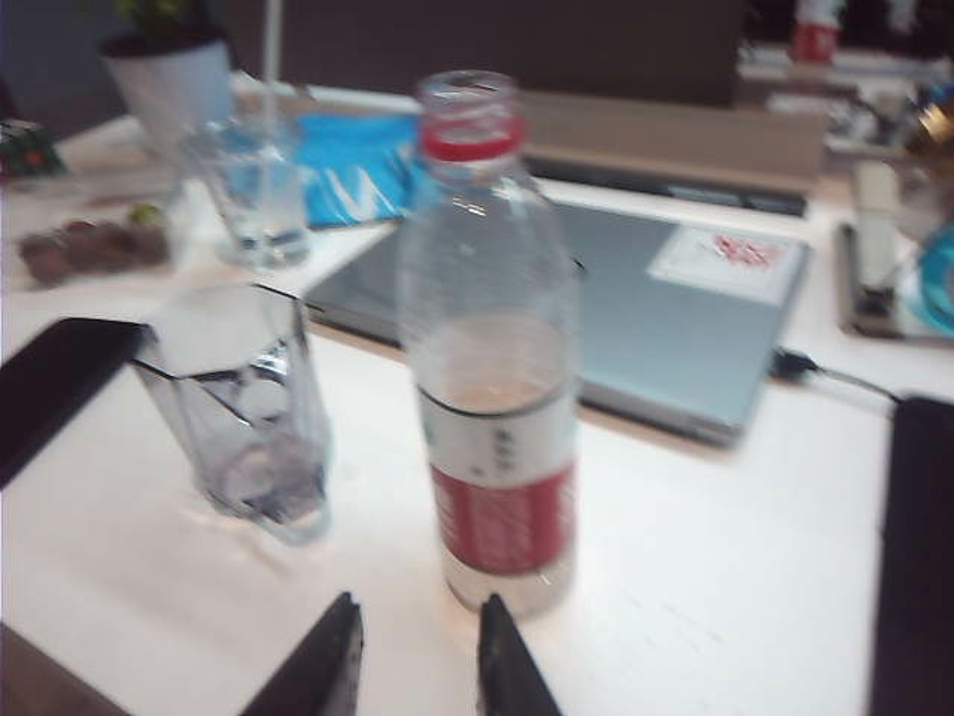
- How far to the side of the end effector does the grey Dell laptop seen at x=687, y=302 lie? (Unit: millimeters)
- The left/right gap between the gripper fingers and the grey Dell laptop seen at x=687, y=302 measures 139 millimeters right.
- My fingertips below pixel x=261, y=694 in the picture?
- No.
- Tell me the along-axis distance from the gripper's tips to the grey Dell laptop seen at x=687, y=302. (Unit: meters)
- Counting only the direction the gripper points, the grey Dell laptop seen at x=687, y=302 is ahead of the jaw tips by 0.354 meters.
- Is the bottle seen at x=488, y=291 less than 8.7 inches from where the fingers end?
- yes
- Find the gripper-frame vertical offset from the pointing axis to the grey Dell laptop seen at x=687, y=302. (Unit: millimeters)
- The TCP, moving up or down in gripper coordinates to center on the grey Dell laptop seen at x=687, y=302, needs to go 129 millimeters down.
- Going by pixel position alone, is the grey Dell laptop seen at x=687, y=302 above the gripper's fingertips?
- Yes.
